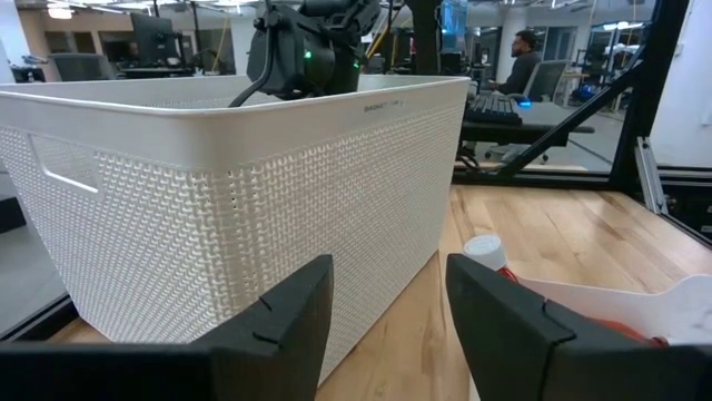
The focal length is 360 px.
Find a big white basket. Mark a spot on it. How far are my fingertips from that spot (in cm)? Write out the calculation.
Where the fingertips would meet: pixel (392, 267), depth ≈ 11.0 cm
Big white basket: pixel (189, 194), depth ≈ 16.1 cm
Ahead = object depth - fingertip depth = 16.1 - 11.0 = 5.1 cm
Right of the fingertips ≈ -8.6 cm
Down from the fingertips ≈ -2.3 cm
Total distance = √(ahead² + right² + down²) = √(5.1² + (-8.6)² + (-2.3)²) = 10.3 cm
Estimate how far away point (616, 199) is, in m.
0.657
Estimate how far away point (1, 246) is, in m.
2.146
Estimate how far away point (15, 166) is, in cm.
25.9
